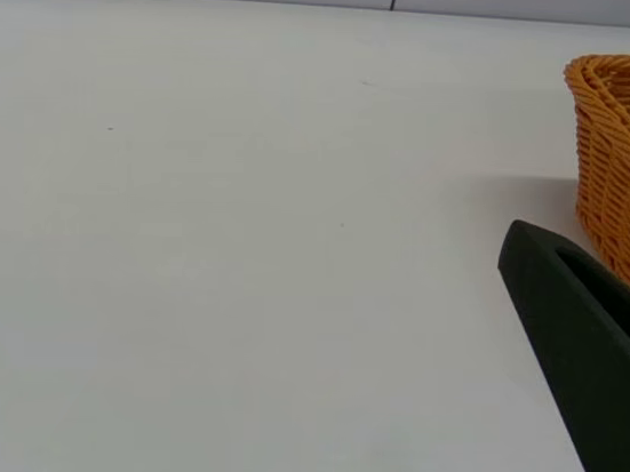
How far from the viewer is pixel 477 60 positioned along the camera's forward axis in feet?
2.206

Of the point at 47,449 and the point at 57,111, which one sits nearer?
the point at 47,449

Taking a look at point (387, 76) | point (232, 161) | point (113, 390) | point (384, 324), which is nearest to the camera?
point (113, 390)

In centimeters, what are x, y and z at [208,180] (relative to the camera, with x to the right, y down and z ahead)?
(-7.0, -3.6, 47.4)

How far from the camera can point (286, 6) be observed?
70.8cm

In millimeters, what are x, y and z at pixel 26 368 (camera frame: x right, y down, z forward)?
(-137, 63, 331)

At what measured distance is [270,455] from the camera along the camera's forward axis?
12.57 inches

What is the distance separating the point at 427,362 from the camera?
1.253 ft

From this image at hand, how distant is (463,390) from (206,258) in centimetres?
15.2

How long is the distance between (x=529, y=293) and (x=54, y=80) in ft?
1.633

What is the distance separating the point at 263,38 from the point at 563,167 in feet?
0.870

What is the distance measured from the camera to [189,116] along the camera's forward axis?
20.89 inches

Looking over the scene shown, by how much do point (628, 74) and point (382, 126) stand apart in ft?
0.518

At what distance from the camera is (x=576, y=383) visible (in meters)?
0.107

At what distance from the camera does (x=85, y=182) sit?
0.452 meters

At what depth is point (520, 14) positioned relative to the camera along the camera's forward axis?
29.66 inches

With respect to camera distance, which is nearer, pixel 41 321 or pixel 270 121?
pixel 41 321

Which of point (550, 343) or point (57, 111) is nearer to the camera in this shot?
point (550, 343)

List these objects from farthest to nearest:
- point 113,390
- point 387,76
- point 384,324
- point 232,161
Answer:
point 387,76 > point 232,161 > point 384,324 > point 113,390

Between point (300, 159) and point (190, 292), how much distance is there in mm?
153

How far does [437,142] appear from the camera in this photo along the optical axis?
0.556 metres

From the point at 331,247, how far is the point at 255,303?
0.069 metres

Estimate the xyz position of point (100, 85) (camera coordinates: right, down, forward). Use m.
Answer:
(-0.163, -0.115, 0.547)
